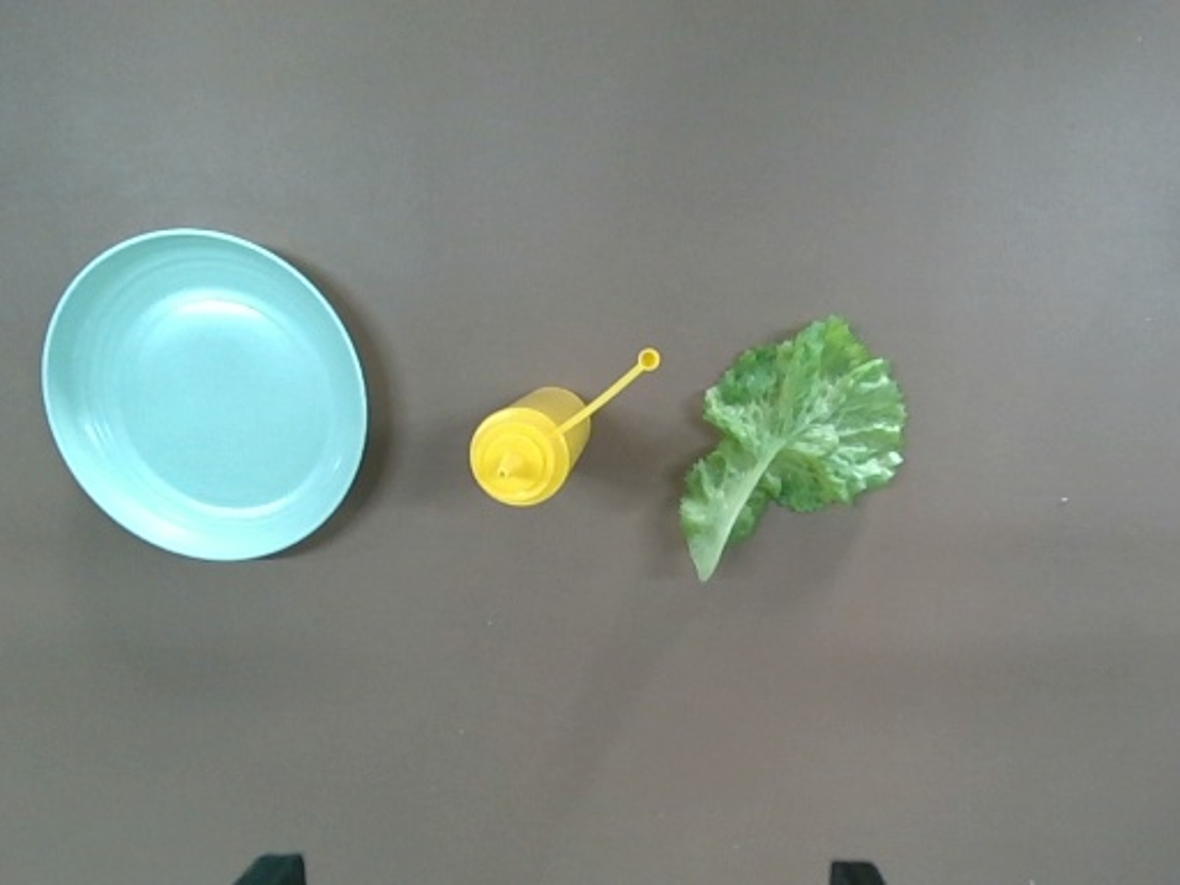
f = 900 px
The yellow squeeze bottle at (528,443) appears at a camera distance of 41.4 centimetres.
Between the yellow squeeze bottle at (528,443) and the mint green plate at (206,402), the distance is 26.8 centimetres.
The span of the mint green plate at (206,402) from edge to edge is 19.6 centimetres.
